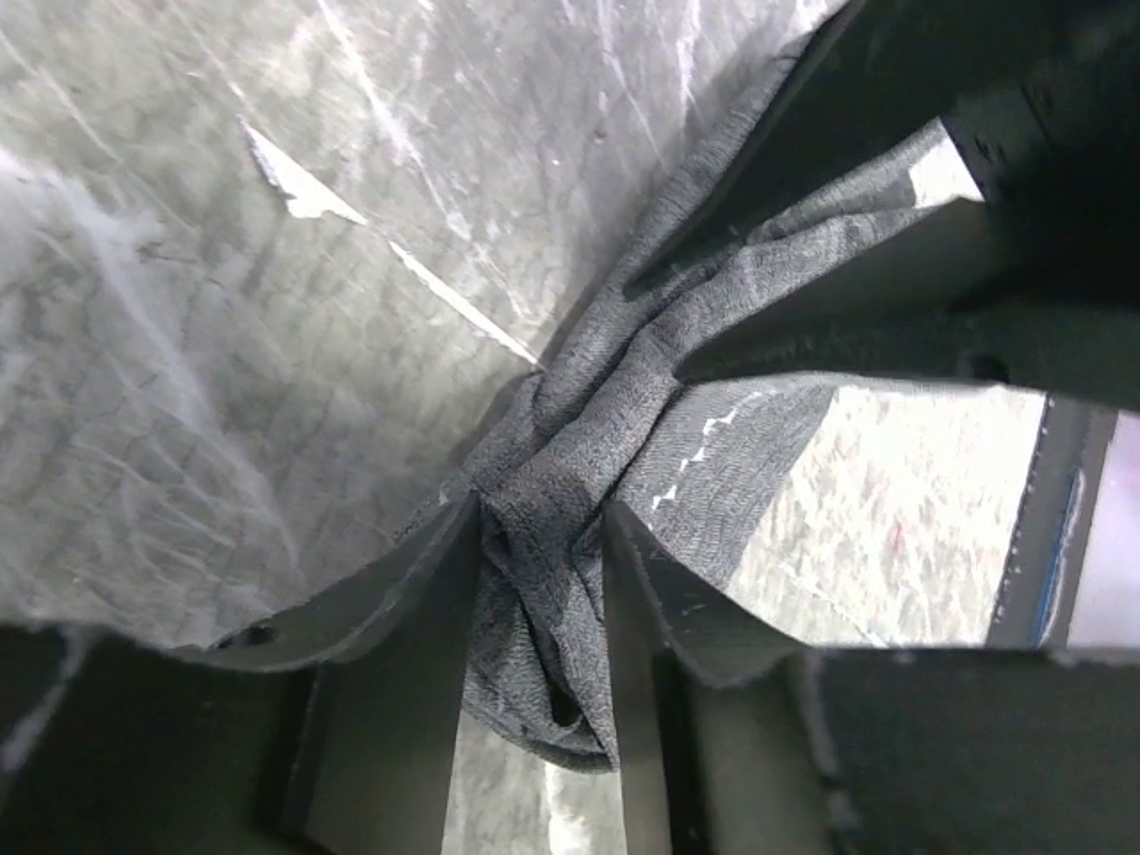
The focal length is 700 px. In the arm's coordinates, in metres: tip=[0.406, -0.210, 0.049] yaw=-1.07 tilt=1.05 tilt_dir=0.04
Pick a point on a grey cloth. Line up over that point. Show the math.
Grey cloth: at (595, 428)
Where the gripper would land: (514, 510)
Error right in the picture ~ 0.025 m
Error up in the picture ~ 0.019 m
Picture right, in the arm's axes = (cos(yaw), sin(yaw)) = (cos(-1.07), sin(-1.07)) = (0.480, -0.877)
Picture up, in the arm's axes = (-sin(yaw), cos(yaw)) = (0.877, 0.480)
Move = error right * picture right + error up * picture up = 0.025 * (0.480, -0.877) + 0.019 * (0.877, 0.480) = (0.029, -0.013) m
New position = tip + move = (0.406, -0.210) + (0.029, -0.013) = (0.435, -0.223) m
Distance to move = sqrt(0.029**2 + (-0.013)**2) = 0.032 m
Lined up before moving (within 0.02 m)? 0.032 >= 0.02, so no
